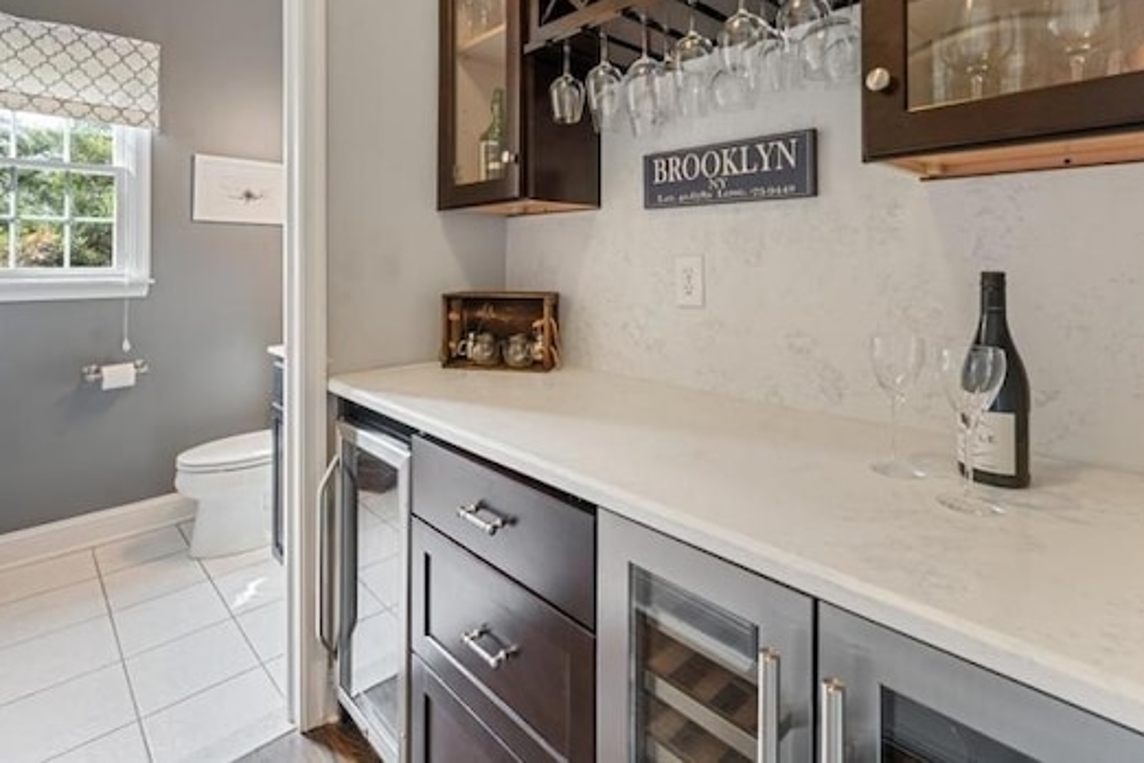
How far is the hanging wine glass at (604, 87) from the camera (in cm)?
143.5
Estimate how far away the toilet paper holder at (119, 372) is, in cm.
271.5
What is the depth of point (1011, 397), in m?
0.89
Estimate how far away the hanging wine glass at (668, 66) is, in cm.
133.4
